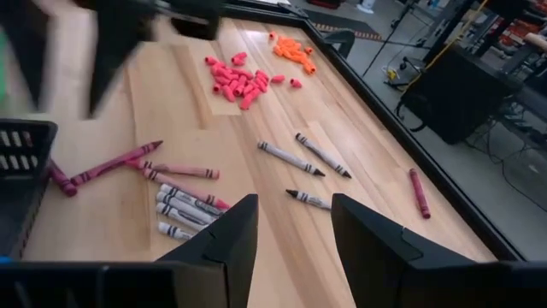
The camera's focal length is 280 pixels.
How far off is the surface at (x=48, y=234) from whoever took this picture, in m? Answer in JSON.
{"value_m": 0.211}
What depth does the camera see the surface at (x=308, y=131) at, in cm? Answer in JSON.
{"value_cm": 40.3}
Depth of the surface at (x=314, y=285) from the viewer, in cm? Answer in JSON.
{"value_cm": 24.8}
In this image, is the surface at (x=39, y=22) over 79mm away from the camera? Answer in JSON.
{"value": true}
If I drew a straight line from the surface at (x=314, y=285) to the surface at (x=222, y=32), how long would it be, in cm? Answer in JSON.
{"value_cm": 47.0}
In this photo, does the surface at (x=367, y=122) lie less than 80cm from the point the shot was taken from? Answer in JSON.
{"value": true}
